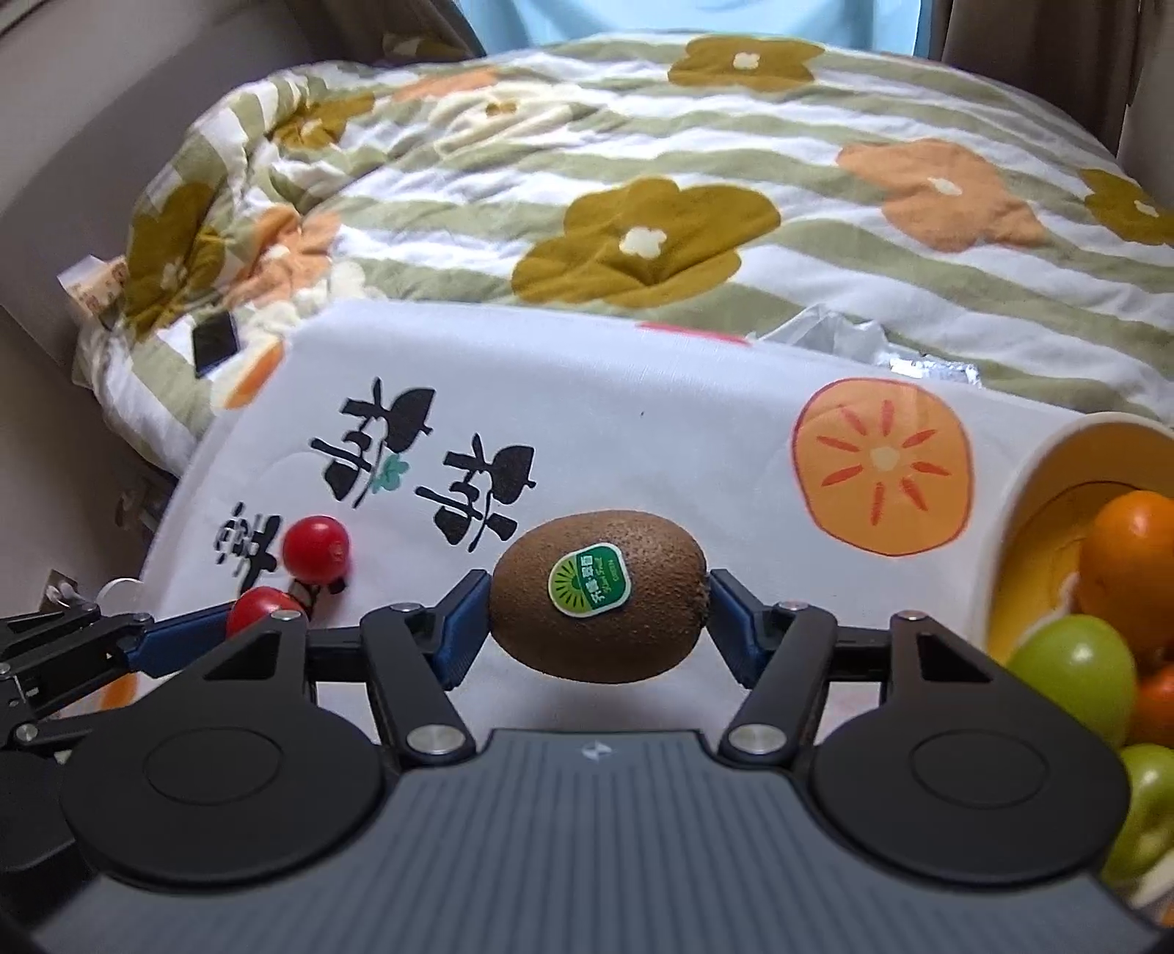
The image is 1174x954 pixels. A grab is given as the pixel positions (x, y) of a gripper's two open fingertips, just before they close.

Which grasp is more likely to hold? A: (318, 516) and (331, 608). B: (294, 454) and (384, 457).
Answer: A

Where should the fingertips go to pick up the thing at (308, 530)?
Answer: [[313, 501], [335, 627]]

